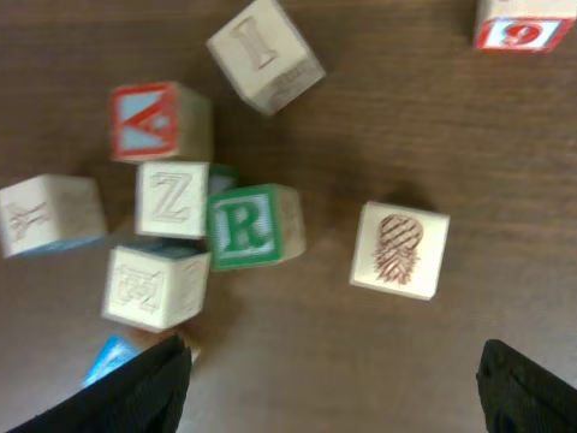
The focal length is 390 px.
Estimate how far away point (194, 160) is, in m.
0.17
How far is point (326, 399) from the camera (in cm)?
18.0
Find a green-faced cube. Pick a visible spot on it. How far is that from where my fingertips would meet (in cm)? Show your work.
Where the fingertips would meet: at (331, 358), depth ≈ 9.5 cm
Green-faced cube: at (256, 236), depth ≈ 15.3 cm
Forward = object depth − fingertip depth = 15.3 − 9.5 = 5.8 cm
Right of the fingertips ≈ -2.9 cm
Down from the fingertips ≈ -2.7 cm
Distance = √(forward² + right² + down²) = √(5.8² + (-2.9)² + (-2.7)²) = 7.0 cm
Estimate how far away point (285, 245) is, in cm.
15.4
